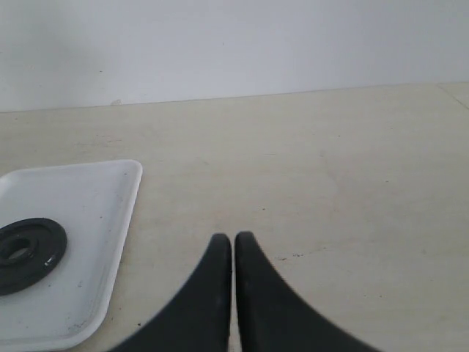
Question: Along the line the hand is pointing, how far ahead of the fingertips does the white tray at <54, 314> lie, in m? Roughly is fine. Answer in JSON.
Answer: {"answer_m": 0.15}

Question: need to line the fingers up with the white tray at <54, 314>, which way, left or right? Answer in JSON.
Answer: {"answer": "left"}

